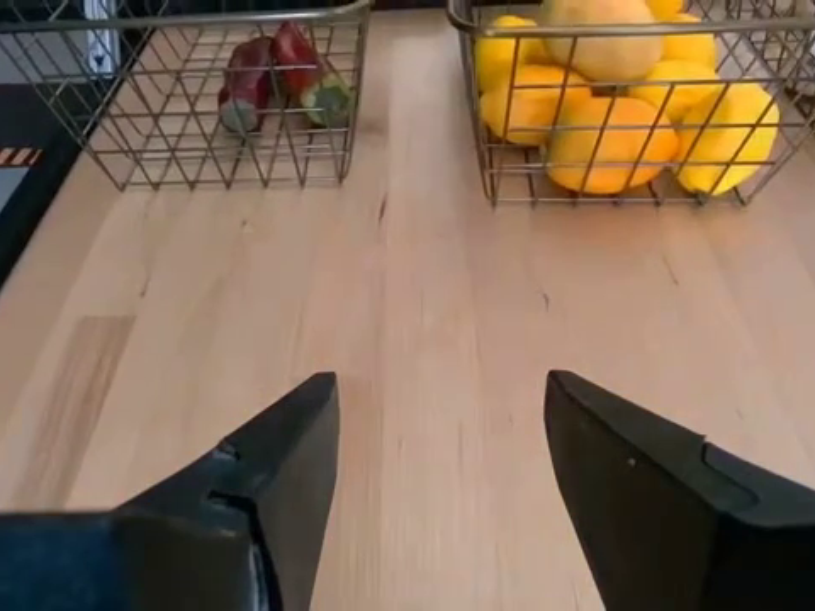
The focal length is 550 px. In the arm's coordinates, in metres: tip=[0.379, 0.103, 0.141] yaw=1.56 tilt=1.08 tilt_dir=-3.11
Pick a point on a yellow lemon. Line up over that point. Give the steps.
Yellow lemon: at (669, 73)
Spot straight below the gripper: (442, 586)
Error right in the image ≈ 0.142 m
Error up in the image ≈ 0.243 m
Image right, in the arm's axes = (cos(yaw), sin(yaw)) = (cos(1.56), sin(1.56)) = (0.011, 1.000)
Image up, in the arm's axes = (-sin(yaw), cos(yaw)) = (-1.000, 0.011)
Move = error right * image right + error up * image up = 0.142 * (0.011, 1.000) + 0.243 * (-1.000, 0.011) = (-0.241, 0.145) m
New position = tip + move = (0.379, 0.103) + (-0.241, 0.145) = (0.138, 0.248) m
Length of the move = sqrt((-0.241)^2 + 0.145^2) = 0.281 m
Already lined up (within 0.02 m)? 0.281 >= 0.02, so no
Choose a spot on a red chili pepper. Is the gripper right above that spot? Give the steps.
Red chili pepper: at (255, 50)
Spot straight below the gripper: (442, 586)
Error right in the image ≈ -0.118 m
Error up in the image ≈ 0.356 m
Image right, in the arm's axes = (cos(yaw), sin(yaw)) = (cos(1.56), sin(1.56)) = (0.011, 1.000)
Image up, in the arm's axes = (-sin(yaw), cos(yaw)) = (-1.000, 0.011)
Move = error right * image right + error up * image up = -0.118 * (0.011, 1.000) + 0.356 * (-1.000, 0.011) = (-0.357, -0.114) m
New position = tip + move = (0.379, 0.103) + (-0.357, -0.114) = (0.022, -0.011) m
Length of the move = sqrt((-0.357)^2 + (-0.114)^2) = 0.375 m
Lined up (within 0.02 m)? 0.375 >= 0.02, so no
